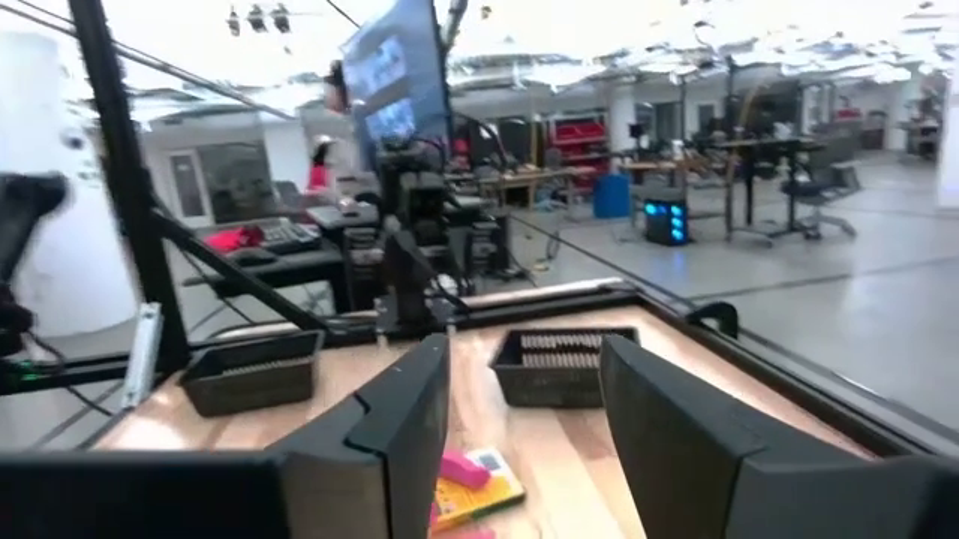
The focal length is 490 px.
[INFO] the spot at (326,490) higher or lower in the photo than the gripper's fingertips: Lower
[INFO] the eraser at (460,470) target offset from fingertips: Left by 2.7 centimetres; down by 22.7 centimetres; forward by 21.1 centimetres
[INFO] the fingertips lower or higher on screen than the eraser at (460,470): Higher
